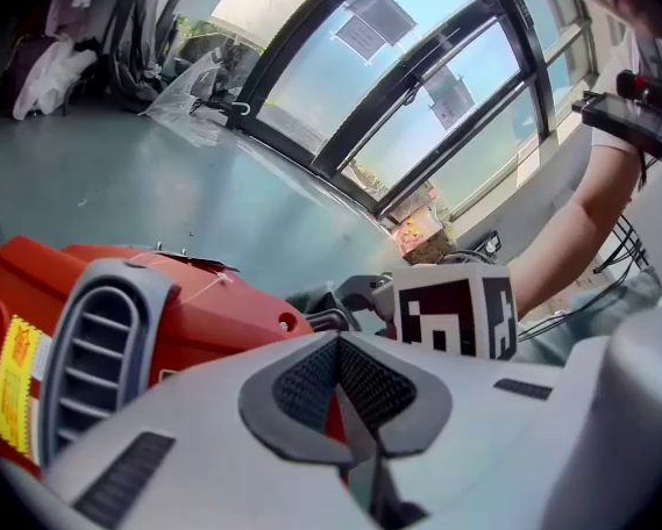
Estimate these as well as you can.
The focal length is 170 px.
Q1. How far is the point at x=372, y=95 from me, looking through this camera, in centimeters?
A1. ~101.5 centimeters

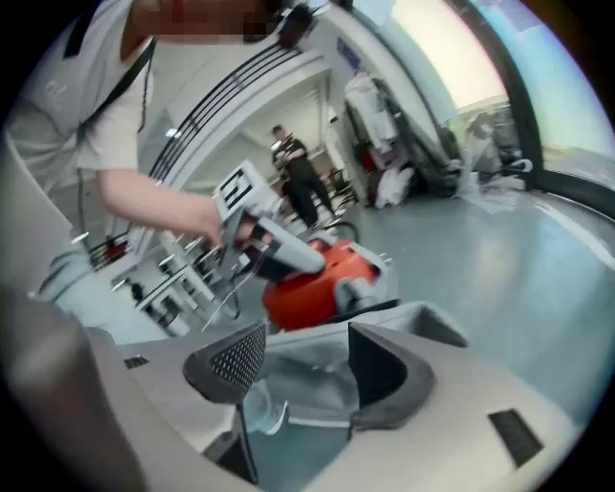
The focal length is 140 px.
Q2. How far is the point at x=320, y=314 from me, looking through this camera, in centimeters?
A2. ~20.5 centimeters

